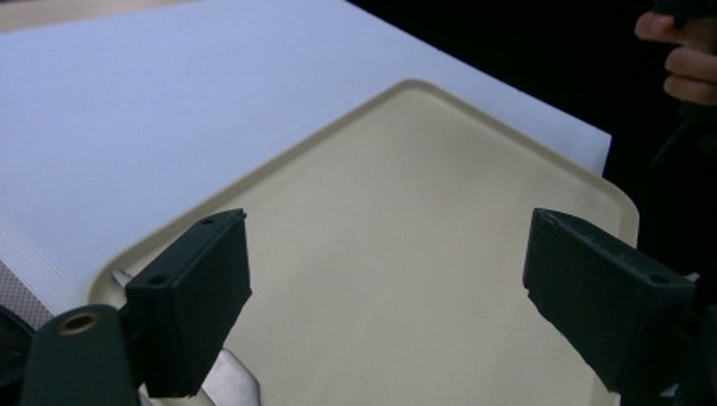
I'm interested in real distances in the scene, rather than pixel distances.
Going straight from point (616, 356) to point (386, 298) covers 17.0 centimetres.
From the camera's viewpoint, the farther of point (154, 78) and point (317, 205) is point (154, 78).
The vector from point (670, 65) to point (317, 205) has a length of 28.4 centimetres.
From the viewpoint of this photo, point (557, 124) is 46.0 centimetres away.
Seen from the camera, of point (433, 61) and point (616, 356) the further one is point (433, 61).
